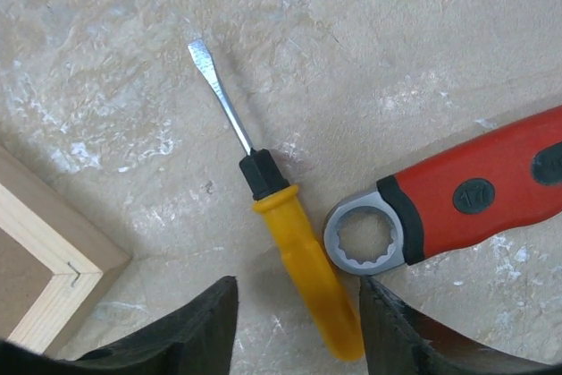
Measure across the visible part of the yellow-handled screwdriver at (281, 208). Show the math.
Real span ≈ 13.5 cm
Edge pixels: (192, 43), (360, 356)
Span in pixels = √((360 - 192)² + (356 - 43)²) = 355 px
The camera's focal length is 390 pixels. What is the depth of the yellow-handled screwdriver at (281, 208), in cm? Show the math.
Depth = focal length · real span / span in pixels = 390 · 13.5 / 355 = 14.8 cm
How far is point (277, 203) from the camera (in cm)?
13.9
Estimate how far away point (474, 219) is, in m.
0.135
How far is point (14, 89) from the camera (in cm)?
15.6
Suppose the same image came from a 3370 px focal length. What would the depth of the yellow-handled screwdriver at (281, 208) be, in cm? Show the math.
Depth = focal length · real span / span in pixels = 3370 · 13.5 / 355 = 128.2 cm
